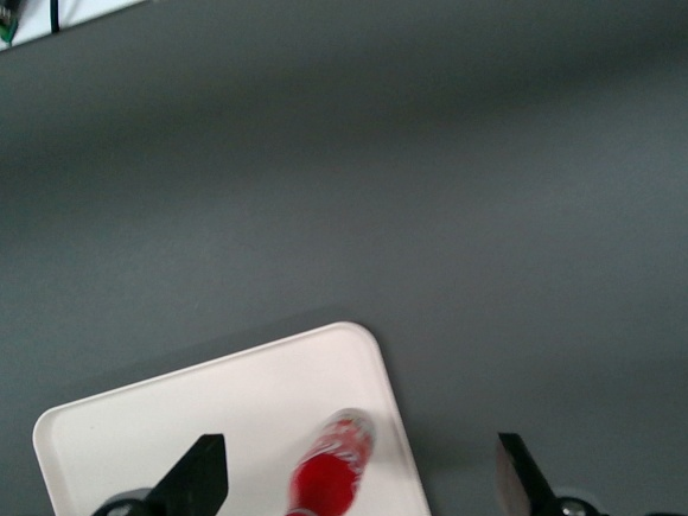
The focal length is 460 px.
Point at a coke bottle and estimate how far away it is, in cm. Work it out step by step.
Location: (327, 473)
Endpoints: (292, 474), (350, 503)
Size in pixels = √((350 - 292)² + (503 - 474)²) = 65 px
Real size ≈ 4.5 cm
Distance = focal length × real size / size in pixels = 460 × 4.5 / 65 = 31.8 cm
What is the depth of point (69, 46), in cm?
45.0
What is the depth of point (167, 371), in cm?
45.3
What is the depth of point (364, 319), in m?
0.43
